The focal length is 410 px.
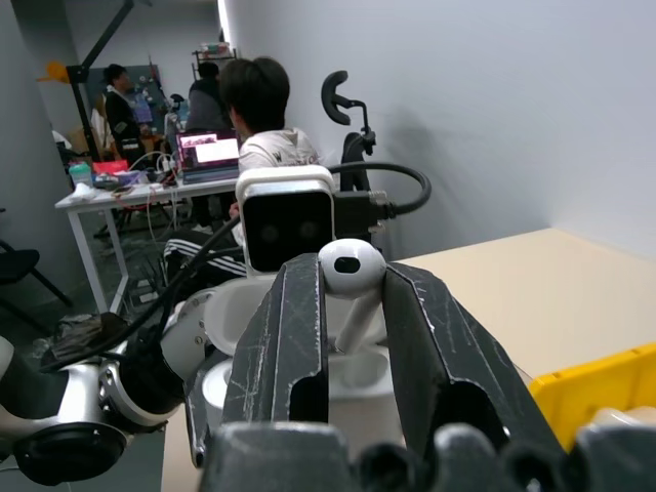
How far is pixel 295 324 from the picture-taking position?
6.7 cm

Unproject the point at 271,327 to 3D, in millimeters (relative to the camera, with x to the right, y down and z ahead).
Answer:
(-8, 13, 67)

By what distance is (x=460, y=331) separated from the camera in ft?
0.219

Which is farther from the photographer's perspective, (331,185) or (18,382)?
(18,382)

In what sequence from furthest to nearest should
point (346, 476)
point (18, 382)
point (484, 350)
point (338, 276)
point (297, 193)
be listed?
point (18, 382)
point (297, 193)
point (338, 276)
point (484, 350)
point (346, 476)

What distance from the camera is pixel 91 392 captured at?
0.280m

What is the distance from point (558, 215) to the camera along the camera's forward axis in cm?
84.7

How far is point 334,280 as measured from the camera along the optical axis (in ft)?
0.313

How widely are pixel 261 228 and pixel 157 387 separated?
165mm

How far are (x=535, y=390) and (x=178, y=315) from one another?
26.8 centimetres

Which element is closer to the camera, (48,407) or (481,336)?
(481,336)

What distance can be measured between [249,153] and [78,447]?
3.048ft

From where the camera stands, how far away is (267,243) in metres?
0.183

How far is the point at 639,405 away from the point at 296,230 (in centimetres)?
36.1

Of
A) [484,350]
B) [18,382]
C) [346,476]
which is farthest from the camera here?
[18,382]

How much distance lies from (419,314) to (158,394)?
259mm

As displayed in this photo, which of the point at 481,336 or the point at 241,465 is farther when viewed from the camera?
the point at 481,336

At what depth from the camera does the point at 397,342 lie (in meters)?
0.082

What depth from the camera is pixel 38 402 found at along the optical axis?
264 mm

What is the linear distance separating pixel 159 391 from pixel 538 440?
0.271 m

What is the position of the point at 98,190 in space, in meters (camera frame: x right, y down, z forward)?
(-0.872, -0.218, 1.566)

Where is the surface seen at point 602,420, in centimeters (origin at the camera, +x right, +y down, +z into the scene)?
(22.9, 14.3, 32.8)

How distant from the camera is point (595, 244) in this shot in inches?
30.20
